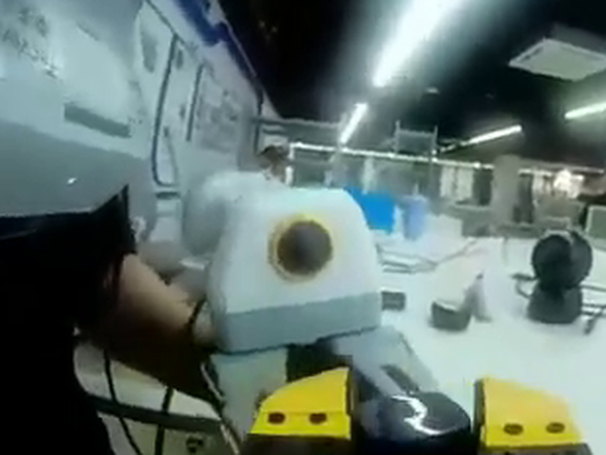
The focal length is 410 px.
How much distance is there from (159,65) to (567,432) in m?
2.813

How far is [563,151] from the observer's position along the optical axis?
13.703 feet

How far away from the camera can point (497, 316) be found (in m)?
0.563

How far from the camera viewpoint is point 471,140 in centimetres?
488.2

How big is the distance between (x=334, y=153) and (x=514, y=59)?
2653 millimetres

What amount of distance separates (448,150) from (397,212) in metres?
3.943

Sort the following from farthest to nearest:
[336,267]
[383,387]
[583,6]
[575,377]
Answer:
[583,6]
[575,377]
[336,267]
[383,387]

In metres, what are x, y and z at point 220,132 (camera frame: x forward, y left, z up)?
(4.068, 0.858, 0.912)

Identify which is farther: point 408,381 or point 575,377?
point 575,377

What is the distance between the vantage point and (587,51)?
2765 mm

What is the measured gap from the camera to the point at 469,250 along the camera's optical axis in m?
1.192

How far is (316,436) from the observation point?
0.080 metres

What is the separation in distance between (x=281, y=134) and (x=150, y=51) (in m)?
3.289

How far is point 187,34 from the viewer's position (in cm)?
278.0

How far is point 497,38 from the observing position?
131.47 inches

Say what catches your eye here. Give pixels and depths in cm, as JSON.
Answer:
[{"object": "cosmetic bottle", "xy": [416, 452], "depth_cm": 7.8}]

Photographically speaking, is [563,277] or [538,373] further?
[563,277]

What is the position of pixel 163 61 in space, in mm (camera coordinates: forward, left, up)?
(2523, 992, 1033)
